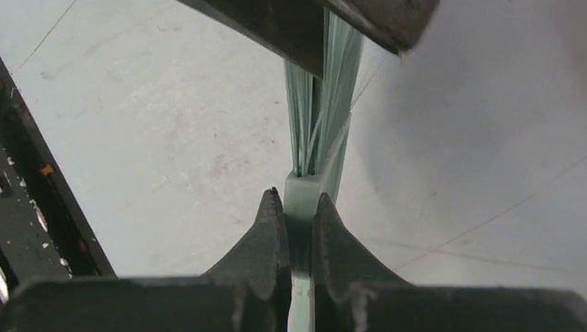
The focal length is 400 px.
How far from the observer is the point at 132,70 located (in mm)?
271

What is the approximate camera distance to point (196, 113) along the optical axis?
0.270 m

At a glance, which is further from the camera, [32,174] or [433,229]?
[32,174]

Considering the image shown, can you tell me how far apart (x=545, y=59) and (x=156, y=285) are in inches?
10.97

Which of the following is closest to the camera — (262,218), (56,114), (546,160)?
(262,218)

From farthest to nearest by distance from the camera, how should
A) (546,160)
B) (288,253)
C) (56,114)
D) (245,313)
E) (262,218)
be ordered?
(56,114) → (546,160) → (262,218) → (288,253) → (245,313)

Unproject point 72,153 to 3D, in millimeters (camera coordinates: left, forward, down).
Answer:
(154, 283, -9)

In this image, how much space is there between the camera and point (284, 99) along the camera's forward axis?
263 mm

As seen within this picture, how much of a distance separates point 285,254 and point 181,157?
20.1cm

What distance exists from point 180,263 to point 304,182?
0.647 ft

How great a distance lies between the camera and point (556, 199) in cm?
25.2

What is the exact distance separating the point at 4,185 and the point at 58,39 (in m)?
0.111

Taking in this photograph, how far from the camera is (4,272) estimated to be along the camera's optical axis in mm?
298

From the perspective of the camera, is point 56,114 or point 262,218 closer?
point 262,218

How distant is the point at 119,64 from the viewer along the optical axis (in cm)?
27.2

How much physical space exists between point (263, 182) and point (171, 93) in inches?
3.39

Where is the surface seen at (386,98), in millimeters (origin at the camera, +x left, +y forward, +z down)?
(-60, 256, -44)

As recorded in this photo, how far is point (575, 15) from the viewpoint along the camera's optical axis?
0.777 ft

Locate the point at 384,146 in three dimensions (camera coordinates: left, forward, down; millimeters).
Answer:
(-60, 260, -13)

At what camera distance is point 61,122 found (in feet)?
0.923

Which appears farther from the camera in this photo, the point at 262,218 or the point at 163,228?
the point at 163,228

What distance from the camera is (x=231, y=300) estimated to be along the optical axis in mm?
34

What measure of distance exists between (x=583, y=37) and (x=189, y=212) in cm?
27.8
